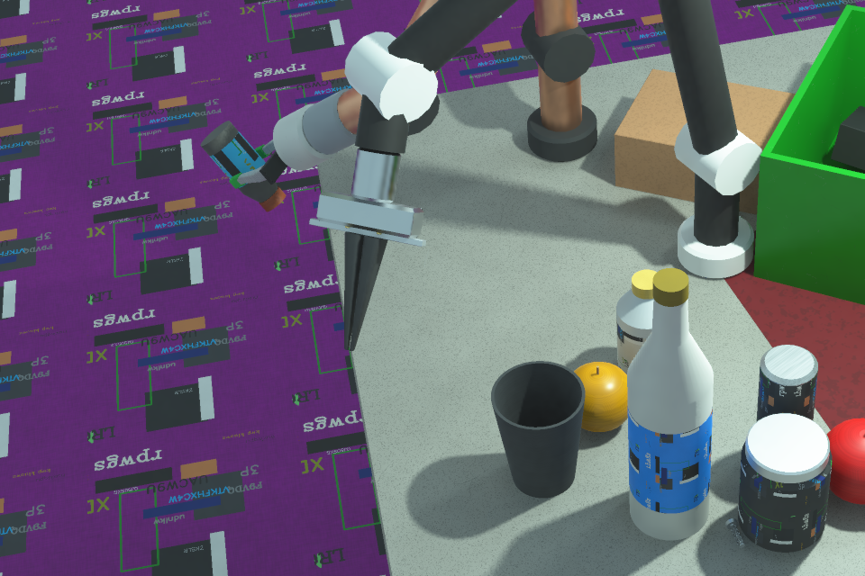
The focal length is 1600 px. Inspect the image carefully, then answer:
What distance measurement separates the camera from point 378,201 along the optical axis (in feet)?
5.057

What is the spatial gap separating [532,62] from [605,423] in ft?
6.296

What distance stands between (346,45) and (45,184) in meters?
0.731

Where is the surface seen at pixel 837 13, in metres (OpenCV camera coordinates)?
(0.868, -0.590, 3.439)

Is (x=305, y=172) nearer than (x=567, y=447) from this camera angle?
No

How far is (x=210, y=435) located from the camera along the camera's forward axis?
2.703 m

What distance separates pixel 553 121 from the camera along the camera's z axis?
1.936 metres

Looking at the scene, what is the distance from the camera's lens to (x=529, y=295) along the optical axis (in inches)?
70.40

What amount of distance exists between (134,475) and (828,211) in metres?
1.392

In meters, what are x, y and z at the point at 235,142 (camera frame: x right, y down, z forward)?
(-0.223, -0.165, 1.818)

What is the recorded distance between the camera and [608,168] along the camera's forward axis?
6.363 ft

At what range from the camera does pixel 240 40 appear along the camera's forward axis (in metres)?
3.583

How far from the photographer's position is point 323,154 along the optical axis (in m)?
1.742

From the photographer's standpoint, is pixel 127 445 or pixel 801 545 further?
pixel 127 445

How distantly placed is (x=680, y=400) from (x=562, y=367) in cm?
17.5

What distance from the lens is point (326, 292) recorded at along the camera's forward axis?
115.71 inches

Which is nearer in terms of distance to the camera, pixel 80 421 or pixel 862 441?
pixel 862 441
